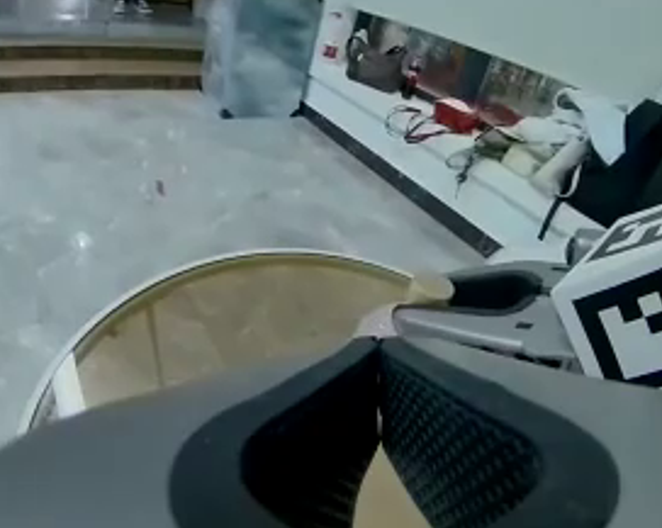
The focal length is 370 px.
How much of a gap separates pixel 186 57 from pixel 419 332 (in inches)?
107.72

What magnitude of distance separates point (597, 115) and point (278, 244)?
44.73 inches

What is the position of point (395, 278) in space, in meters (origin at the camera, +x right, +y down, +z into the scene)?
(0.105, 0.026, 0.606)

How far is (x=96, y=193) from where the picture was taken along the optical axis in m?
1.207

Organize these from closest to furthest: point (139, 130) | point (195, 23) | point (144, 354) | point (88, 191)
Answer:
point (144, 354) < point (88, 191) < point (139, 130) < point (195, 23)

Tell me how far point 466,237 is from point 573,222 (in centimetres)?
47.0

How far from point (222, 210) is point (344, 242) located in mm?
457

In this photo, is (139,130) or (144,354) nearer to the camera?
(144,354)

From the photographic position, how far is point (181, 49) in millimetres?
2203

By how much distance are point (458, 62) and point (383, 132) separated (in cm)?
54.1

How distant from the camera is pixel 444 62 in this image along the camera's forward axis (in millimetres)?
1628

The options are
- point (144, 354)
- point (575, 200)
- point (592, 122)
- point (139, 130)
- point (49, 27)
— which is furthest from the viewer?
point (49, 27)

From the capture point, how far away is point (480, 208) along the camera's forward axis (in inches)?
53.86

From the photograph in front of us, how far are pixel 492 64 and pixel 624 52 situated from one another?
0.679 metres

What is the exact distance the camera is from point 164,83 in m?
2.037

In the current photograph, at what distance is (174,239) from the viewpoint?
1.153 meters

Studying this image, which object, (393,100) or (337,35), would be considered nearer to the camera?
(393,100)

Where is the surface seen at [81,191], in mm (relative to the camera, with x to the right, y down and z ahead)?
(-904, -217, 1197)

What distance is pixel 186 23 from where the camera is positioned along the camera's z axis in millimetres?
2509

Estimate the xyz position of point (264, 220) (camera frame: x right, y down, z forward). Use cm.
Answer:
(-24.4, -15.3, 133.0)

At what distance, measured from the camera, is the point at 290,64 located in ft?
6.268

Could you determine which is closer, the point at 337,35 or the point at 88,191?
the point at 88,191

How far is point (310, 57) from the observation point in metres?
1.942
